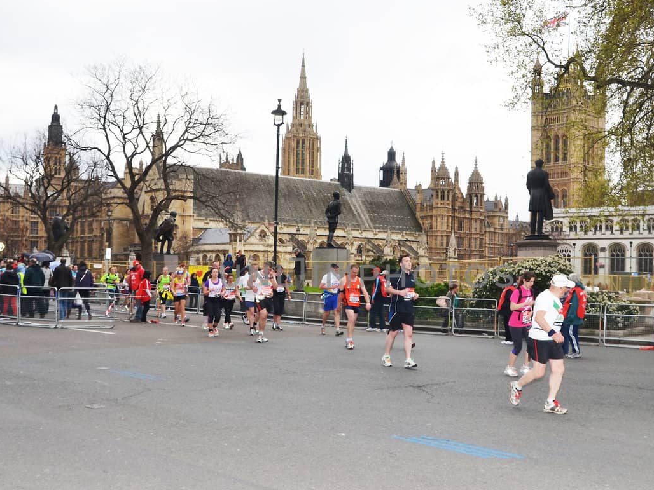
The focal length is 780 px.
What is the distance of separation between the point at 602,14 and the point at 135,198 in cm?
3058

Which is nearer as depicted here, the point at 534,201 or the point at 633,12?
the point at 633,12

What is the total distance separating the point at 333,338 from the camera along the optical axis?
18.2 meters

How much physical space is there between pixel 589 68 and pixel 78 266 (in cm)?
1507

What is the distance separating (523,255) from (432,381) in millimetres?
14605

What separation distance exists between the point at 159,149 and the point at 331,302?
29.9 meters

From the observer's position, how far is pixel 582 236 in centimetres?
7176

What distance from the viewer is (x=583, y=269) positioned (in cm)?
3450

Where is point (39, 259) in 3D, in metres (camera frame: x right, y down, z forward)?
(-9.86, 0.52, 27.31)

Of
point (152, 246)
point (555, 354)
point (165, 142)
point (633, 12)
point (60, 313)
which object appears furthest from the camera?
point (152, 246)

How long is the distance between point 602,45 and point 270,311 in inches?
538

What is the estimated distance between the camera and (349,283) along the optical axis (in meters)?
15.9

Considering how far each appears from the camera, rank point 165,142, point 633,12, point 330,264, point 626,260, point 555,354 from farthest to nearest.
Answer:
point 626,260, point 165,142, point 330,264, point 633,12, point 555,354

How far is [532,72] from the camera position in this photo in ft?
71.3

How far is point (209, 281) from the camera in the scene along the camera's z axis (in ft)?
60.7

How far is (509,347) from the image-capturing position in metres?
17.1

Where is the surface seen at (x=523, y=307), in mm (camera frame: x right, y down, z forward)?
(2836, 911, 11124)

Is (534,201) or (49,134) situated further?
(49,134)

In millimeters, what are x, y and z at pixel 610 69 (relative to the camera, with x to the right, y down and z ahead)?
(6938, -4293, 18945)

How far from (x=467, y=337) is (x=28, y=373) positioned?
39.9 ft

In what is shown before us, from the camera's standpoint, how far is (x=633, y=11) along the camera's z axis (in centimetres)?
1728

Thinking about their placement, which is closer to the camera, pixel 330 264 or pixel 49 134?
pixel 330 264

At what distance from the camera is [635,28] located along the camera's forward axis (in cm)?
1763
